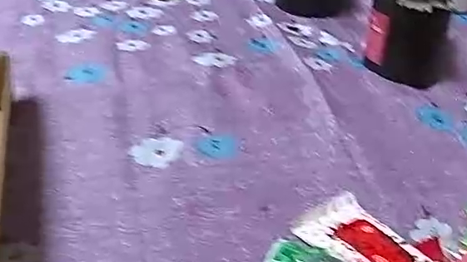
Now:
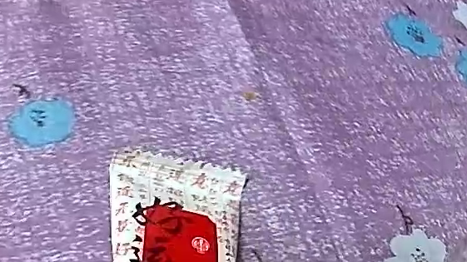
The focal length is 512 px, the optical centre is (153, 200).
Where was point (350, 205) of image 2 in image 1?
[391, 201]
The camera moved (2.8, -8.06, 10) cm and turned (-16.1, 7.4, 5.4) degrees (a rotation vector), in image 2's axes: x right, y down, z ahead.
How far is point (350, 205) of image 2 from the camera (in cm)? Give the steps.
In image 1: (391, 201)
Lens distortion: too large to triangulate
Depth: about 14.7 cm
